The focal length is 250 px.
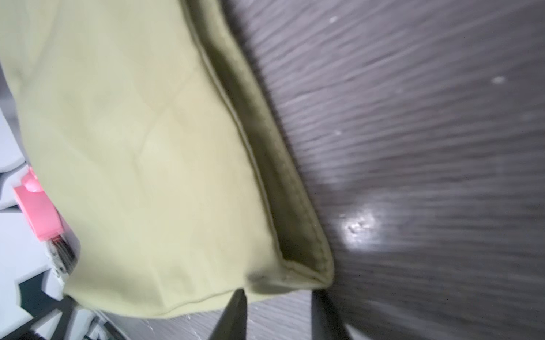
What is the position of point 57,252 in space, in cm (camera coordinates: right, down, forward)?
(-44.4, 15.9, 53.6)

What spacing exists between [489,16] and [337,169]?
0.046 m

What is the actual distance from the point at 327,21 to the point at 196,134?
0.180 feet

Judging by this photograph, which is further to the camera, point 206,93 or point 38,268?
point 38,268

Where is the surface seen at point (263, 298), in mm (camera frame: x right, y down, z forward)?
(-3, 52, 108)

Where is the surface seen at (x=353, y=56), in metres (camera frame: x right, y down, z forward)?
(0.020, -0.026, 0.059)

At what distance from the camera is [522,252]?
5.1 cm

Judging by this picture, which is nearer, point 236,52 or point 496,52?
point 496,52

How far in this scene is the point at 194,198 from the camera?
0.344ft

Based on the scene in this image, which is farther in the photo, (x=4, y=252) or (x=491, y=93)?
(x=4, y=252)

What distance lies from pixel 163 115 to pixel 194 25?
33 mm

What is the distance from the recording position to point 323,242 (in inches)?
3.37

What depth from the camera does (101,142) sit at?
0.441 ft

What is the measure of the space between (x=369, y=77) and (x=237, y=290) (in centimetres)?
7.9

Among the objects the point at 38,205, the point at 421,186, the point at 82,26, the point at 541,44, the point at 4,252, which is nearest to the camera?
the point at 541,44

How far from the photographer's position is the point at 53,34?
13.1 cm

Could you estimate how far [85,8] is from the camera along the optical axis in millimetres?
100

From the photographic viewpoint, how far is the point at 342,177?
0.074 meters

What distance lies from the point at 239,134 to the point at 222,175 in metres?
0.018

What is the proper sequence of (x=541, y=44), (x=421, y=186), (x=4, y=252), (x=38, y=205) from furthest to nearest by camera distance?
(x=4, y=252), (x=38, y=205), (x=421, y=186), (x=541, y=44)

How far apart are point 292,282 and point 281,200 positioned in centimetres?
2.8

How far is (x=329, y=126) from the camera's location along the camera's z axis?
70mm

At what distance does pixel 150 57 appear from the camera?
0.086m
